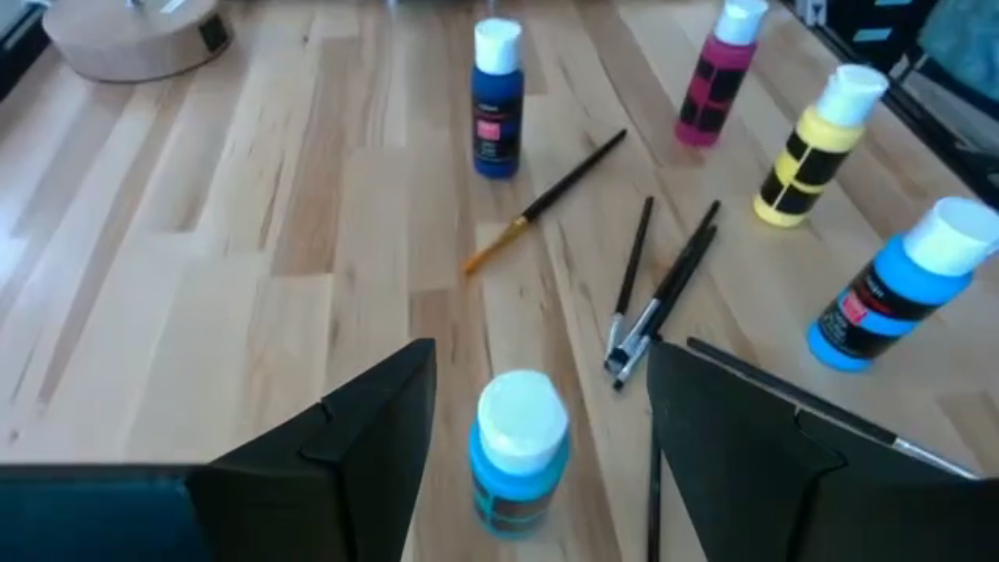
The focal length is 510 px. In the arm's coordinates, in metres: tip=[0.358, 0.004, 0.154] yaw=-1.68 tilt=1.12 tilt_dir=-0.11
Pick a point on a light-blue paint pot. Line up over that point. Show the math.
Light-blue paint pot: pixel (519, 450)
Spot straight below the gripper: (540, 468)
Error right in the picture ~ -0.006 m
Error up in the picture ~ 0.004 m
Picture right, in the arm's axes = (cos(yaw), sin(yaw)) = (cos(-1.68), sin(-1.68)) = (-0.109, -0.994)
Picture up, in the arm's axes = (-sin(yaw), cos(yaw)) = (0.994, -0.109)
Move = error right * picture right + error up * picture up = -0.006 * (-0.109, -0.994) + 0.004 * (0.994, -0.109) = (0.005, 0.006) m
New position = tip + move = (0.358, 0.004) + (0.005, 0.006) = (0.363, 0.010) m
Distance to move = sqrt(0.005**2 + 0.006**2) = 0.008 m
Lined up to begin with (within 0.02 m)? 0.008 < 0.02, so yes
